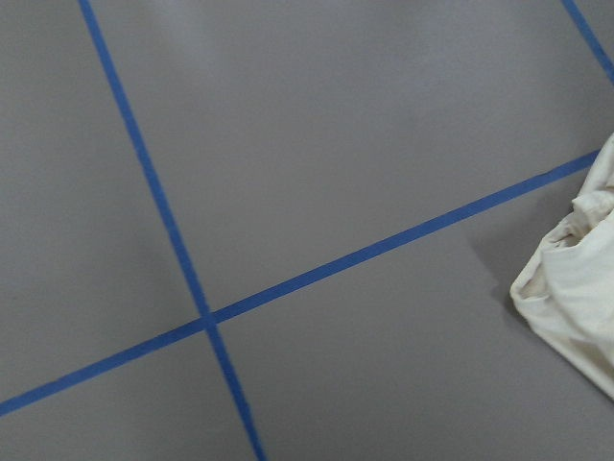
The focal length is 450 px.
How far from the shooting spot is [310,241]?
0.367 meters

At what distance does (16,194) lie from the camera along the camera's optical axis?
0.384 meters

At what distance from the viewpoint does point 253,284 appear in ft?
1.192

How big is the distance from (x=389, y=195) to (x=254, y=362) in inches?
6.85

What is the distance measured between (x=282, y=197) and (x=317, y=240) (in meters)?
0.047

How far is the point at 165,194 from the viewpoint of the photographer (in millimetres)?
378

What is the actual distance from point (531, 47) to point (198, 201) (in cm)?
31.7

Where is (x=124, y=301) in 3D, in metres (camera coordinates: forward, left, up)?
(0.365, 0.150, -0.056)

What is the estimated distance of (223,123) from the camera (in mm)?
386

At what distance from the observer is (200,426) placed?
0.348m

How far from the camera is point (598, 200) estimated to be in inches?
13.80

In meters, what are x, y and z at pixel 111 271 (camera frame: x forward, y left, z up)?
(0.370, 0.162, -0.032)

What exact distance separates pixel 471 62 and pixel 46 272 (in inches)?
15.85

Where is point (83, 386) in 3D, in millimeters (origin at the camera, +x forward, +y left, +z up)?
(356, 179, -123)

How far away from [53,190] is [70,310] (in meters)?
0.104

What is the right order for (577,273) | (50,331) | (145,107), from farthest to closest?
(145,107) > (50,331) > (577,273)

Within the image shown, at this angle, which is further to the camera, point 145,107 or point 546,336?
point 145,107

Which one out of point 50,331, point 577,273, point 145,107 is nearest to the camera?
point 577,273

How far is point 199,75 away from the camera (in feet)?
1.293

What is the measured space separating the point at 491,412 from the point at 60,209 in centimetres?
38.6

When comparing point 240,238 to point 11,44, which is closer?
point 240,238

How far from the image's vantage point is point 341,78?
0.388 m

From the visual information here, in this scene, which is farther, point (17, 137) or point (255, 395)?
point (17, 137)
